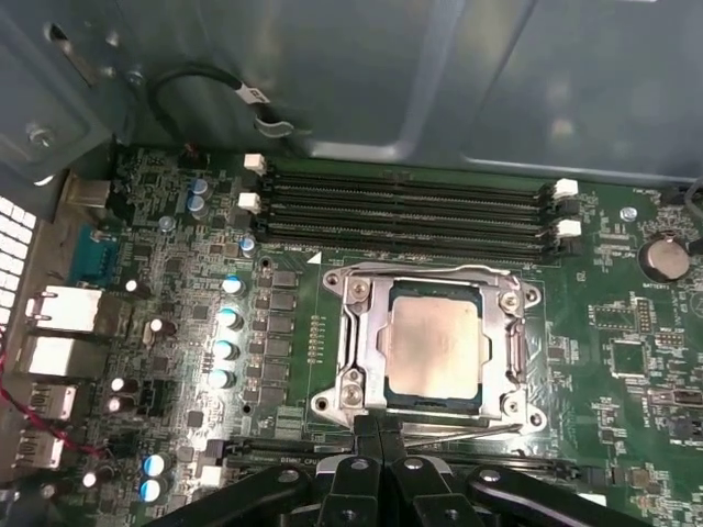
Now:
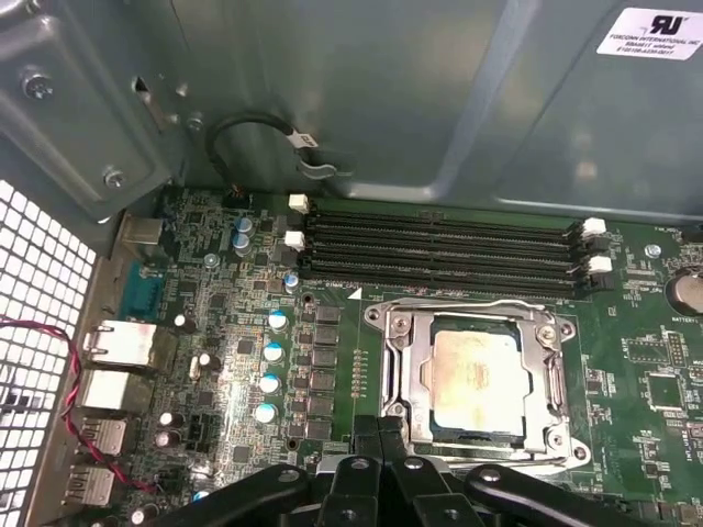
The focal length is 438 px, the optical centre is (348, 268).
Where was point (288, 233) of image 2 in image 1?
[242, 195]
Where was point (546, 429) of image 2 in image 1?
[503, 396]
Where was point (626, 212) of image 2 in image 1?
[604, 173]
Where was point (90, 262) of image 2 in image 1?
[29, 227]
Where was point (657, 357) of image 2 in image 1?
[623, 324]
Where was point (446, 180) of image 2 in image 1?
[410, 139]
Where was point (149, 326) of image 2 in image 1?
[95, 292]
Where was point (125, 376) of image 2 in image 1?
[70, 342]
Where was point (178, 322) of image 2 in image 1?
[130, 287]
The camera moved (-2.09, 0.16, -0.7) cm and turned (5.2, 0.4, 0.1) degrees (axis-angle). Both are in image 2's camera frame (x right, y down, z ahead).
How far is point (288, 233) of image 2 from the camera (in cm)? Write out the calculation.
In image 1: (242, 195)
Lens distortion: small
With the camera's turn undone = (242, 195) rotated by (-5.2, -0.4, -0.1) degrees = (240, 235)
Disparity in x = 240 - 288 = -48 px
Pixels from centre = 240 - 348 = -108 px
Depth = (focal length * move right - pixels from centre * move ahead) / disparity = (438 * (-2.09) - (-108) * (-0.7)) / (-48) = (-915.42 - 75.6) / (-48) = -991.02 / (-48) = 20.6 cm
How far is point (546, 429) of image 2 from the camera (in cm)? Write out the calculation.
In image 1: (503, 396)
Lens distortion: small
With the camera's turn undone = (503, 396) rotated by (-5.2, -0.4, -0.1) degrees = (505, 440)
Disparity in x = 505 - 546 = -41 px
Pixels from centre = 505 - 348 = 157 px
Depth = (focal length * move right - pixels from centre * move ahead) / disparity = (438 * (-2.09) - 157 * (-0.7)) / (-41) = (-915.42 - (-109.9)) / (-41) = -805.52 / (-41) = 19.6 cm
